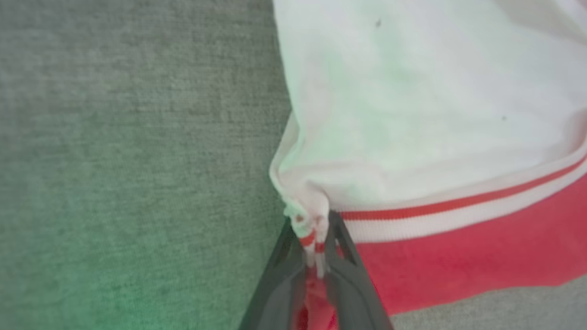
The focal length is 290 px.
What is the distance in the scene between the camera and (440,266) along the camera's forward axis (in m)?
0.095

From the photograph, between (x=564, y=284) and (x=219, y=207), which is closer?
(x=219, y=207)

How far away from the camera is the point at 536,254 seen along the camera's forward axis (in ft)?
0.338

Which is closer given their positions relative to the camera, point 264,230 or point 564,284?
point 264,230

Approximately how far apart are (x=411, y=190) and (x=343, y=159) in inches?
1.03

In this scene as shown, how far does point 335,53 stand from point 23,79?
0.229 feet

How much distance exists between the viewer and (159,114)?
0.071 metres

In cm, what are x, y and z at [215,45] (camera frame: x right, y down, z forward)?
(-1.8, -2.8, 7.1)

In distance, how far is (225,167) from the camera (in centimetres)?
7.6

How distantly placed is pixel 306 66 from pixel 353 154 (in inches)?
1.04

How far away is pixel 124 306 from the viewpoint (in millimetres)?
79

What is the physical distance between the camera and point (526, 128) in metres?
0.089

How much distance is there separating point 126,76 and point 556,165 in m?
0.137

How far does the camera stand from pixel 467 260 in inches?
3.80

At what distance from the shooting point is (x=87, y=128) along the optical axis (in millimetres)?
70

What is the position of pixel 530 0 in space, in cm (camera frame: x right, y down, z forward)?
(7.0, -4.9, 8.0)

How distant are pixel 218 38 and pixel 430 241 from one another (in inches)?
3.40

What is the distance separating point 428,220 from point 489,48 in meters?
0.055

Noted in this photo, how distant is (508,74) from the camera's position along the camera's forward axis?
3.30 inches

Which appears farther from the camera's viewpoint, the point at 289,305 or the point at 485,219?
the point at 485,219

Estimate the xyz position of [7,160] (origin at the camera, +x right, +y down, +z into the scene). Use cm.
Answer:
(-6.4, -0.1, 6.8)
